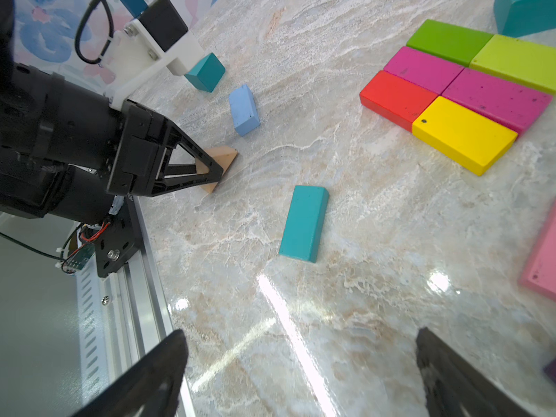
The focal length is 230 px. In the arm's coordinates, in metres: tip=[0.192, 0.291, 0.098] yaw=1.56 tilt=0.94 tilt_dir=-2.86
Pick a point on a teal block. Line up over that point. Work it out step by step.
Teal block: pixel (302, 233)
Going straight down, the gripper lands at: (351, 333)
Offset right in the image ≈ -0.032 m
Offset up in the image ≈ 0.069 m
Image right, in the arm's axes = (cos(yaw), sin(yaw)) = (cos(1.56), sin(1.56)) = (0.011, 1.000)
Image up, in the arm's axes = (-sin(yaw), cos(yaw)) = (-1.000, 0.011)
Move = offset right × image right + offset up × image up = -0.032 × (0.011, 1.000) + 0.069 × (-1.000, 0.011) = (-0.069, -0.031) m
Goal = tip + move = (0.192, 0.291) + (-0.069, -0.031) = (0.123, 0.260) m
Distance to move = √((-0.069)² + (-0.031)²) = 0.076 m
Lined up before the move (within 0.02 m)? 0.076 ≥ 0.02, so no
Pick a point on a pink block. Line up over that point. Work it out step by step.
Pink block: pixel (418, 67)
Going straight down, the gripper lands at: (351, 333)
Offset right in the image ≈ 0.079 m
Offset up in the image ≈ 0.197 m
Image right, in the arm's axes = (cos(yaw), sin(yaw)) = (cos(1.56), sin(1.56)) = (0.011, 1.000)
Image up, in the arm's axes = (-sin(yaw), cos(yaw)) = (-1.000, 0.011)
Move = offset right × image right + offset up × image up = 0.079 × (0.011, 1.000) + 0.197 × (-1.000, 0.011) = (-0.196, 0.081) m
Goal = tip + move = (0.192, 0.291) + (-0.196, 0.081) = (-0.004, 0.372) m
Distance to move = √((-0.196)² + 0.081²) = 0.212 m
Lined up before the move (within 0.02 m)? 0.212 ≥ 0.02, so no
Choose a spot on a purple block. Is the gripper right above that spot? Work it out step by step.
Purple block: pixel (506, 101)
Going straight down, the gripper lands at: (351, 333)
Offset right in the image ≈ 0.126 m
Offset up in the image ≈ 0.141 m
Image right, in the arm's axes = (cos(yaw), sin(yaw)) = (cos(1.56), sin(1.56)) = (0.011, 1.000)
Image up, in the arm's axes = (-sin(yaw), cos(yaw)) = (-1.000, 0.011)
Move = offset right × image right + offset up × image up = 0.126 × (0.011, 1.000) + 0.141 × (-1.000, 0.011) = (-0.140, 0.128) m
Goal = tip + move = (0.192, 0.291) + (-0.140, 0.128) = (0.052, 0.419) m
Distance to move = √((-0.140)² + 0.128²) = 0.190 m
Lined up (within 0.02 m)? 0.190 ≥ 0.02, so no
